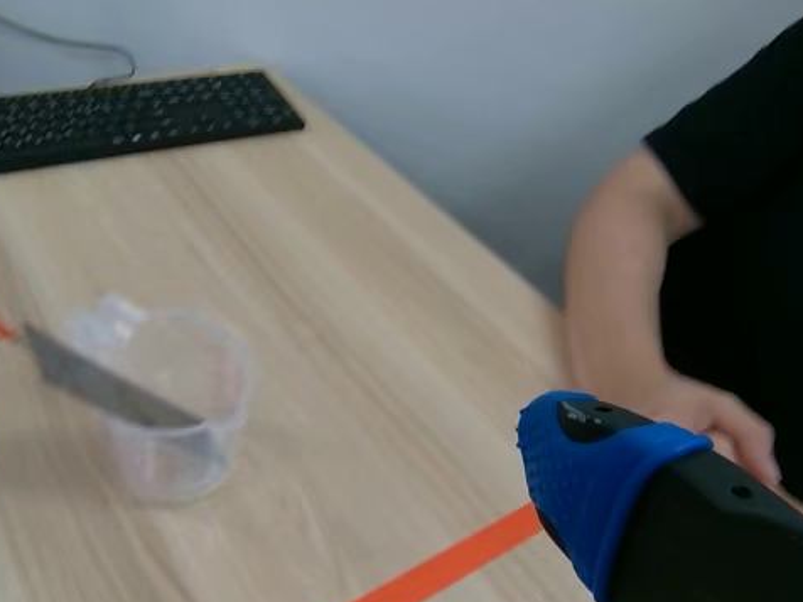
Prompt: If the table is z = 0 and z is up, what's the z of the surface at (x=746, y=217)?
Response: 4.2 in

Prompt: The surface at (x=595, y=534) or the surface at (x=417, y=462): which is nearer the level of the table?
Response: The surface at (x=417, y=462)

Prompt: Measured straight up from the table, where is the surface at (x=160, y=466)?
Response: 1.9 in

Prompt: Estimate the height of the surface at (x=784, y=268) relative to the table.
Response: 3.7 in

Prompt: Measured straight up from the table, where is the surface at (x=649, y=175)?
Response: 4.5 in

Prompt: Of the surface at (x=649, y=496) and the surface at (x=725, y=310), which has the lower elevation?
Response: The surface at (x=725, y=310)

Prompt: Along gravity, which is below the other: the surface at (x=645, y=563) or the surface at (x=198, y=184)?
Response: The surface at (x=198, y=184)

